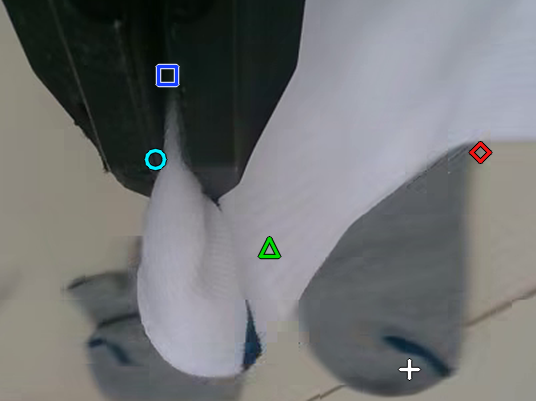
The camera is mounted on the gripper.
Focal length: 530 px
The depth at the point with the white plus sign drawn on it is 287 mm.
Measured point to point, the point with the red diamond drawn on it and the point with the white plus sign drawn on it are 136 mm apart.
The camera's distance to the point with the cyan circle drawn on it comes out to 73 mm.
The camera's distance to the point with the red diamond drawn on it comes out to 209 mm.
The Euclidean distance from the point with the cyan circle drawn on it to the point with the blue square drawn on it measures 12 mm.
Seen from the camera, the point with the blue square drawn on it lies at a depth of 73 mm.
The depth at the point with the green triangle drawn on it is 120 mm.
